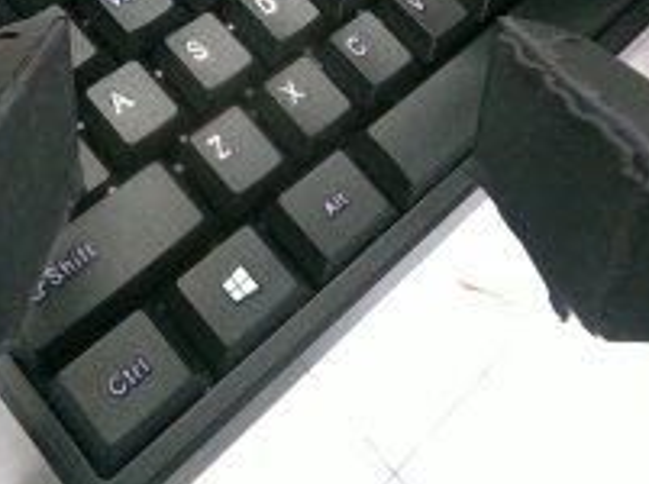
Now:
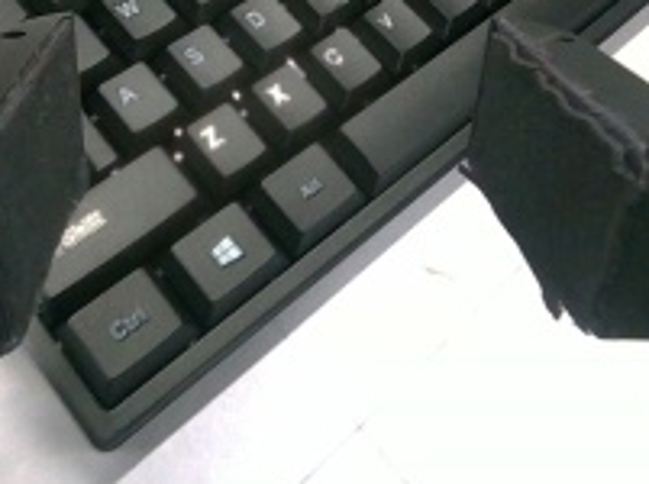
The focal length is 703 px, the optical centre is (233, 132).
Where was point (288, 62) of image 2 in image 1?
[305, 54]
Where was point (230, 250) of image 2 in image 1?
[244, 282]
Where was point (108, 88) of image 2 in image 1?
[98, 93]
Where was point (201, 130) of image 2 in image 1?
[208, 138]
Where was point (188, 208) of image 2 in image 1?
[195, 233]
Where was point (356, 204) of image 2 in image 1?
[387, 221]
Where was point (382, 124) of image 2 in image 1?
[415, 124]
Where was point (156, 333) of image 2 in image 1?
[161, 387]
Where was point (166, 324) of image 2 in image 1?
[172, 375]
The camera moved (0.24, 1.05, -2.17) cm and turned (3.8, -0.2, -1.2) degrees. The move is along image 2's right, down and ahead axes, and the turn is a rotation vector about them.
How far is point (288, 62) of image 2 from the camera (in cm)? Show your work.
In image 1: (305, 54)
Lens distortion: small
Corrected for the turn = (305, 54) rotated by (-3.8, 0.2, 1.2) degrees = (308, 102)
Shift in y = 102 - 62 = 40 px
Pixels from centre = 102 - 132 = -30 px
Depth = (focal length * move down - pixels from centre * move ahead) / shift = (703 * 1.05 - (-30) * (-2.17)) / 40 = (738.15 - 65.1) / 40 = 673.05 / 40 = 16.8 cm
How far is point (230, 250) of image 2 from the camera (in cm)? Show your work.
In image 1: (244, 282)
Lens distortion: small
Corrected for the turn = (244, 282) rotated by (-3.8, 0.2, 1.2) degrees = (243, 332)
Shift in y = 332 - 250 = 82 px
Pixels from centre = 332 - 132 = 200 px
Depth = (focal length * move down - pixels from centre * move ahead) / shift = (703 * 1.05 - 200 * (-2.17)) / 82 = (738.15 - (-434)) / 82 = 1172.15 / 82 = 14.3 cm
